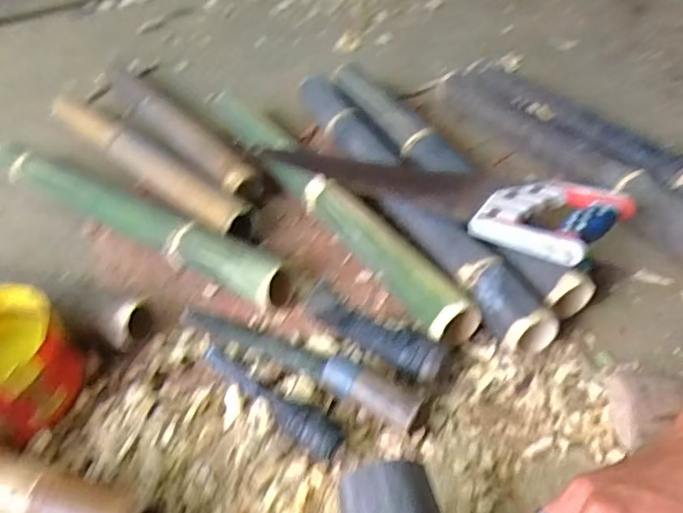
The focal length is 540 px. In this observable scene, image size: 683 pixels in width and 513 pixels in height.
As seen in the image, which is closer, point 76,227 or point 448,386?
point 448,386

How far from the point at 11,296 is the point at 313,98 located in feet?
1.906

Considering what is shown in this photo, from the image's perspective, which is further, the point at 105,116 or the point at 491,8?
the point at 491,8

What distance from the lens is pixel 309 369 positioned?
58.3cm

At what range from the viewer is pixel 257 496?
49.4 cm

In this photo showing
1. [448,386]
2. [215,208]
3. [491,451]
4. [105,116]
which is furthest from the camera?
[105,116]

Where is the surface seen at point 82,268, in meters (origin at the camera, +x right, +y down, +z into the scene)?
(-0.364, 0.016, 0.767)

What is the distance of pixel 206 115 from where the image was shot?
1003mm

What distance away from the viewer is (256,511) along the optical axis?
0.485 metres

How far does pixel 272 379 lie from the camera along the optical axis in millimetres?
572

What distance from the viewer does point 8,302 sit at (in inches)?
23.39

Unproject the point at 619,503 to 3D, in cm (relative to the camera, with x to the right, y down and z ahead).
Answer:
(14.7, 13.0, 28.7)

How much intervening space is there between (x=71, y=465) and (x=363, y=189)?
0.448 meters

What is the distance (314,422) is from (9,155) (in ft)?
2.463

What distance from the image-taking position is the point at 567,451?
495 millimetres

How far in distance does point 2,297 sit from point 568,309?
0.608 m

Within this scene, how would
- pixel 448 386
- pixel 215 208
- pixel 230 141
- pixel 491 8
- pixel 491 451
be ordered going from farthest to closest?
pixel 491 8
pixel 230 141
pixel 215 208
pixel 448 386
pixel 491 451

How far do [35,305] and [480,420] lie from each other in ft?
1.592

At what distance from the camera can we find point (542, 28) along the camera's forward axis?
3.659 ft

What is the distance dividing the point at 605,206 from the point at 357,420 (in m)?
0.349

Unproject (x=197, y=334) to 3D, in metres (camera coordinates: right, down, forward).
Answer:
(-0.168, 0.090, 0.633)

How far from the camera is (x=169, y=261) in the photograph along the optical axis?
2.273 ft

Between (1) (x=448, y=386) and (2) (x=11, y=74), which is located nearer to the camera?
(1) (x=448, y=386)
